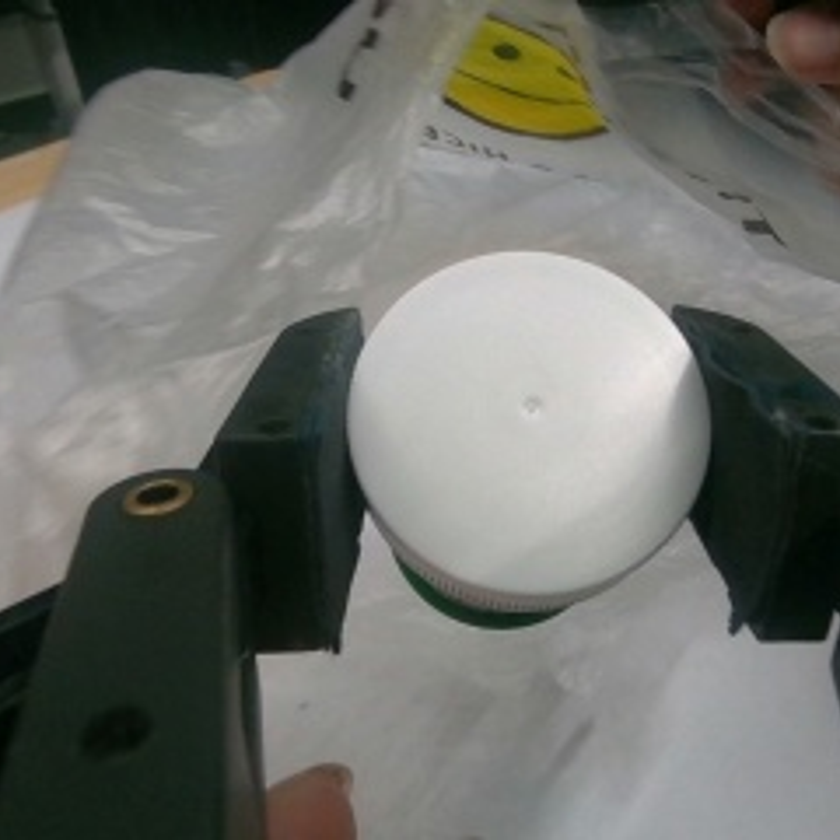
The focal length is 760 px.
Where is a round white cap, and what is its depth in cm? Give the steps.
Location: (530, 407)
Edge pixels: (369, 506), (688, 346)
Apparent size = √((688 − 369)² + (506 − 346)²) = 357 px
Physical size ≈ 4.6 cm
Depth = focal length × physical size / apparent size = 760 × 4.6 / 357 = 9.8 cm
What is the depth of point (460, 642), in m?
0.246
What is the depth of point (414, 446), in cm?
9.4
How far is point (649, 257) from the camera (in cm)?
41.1
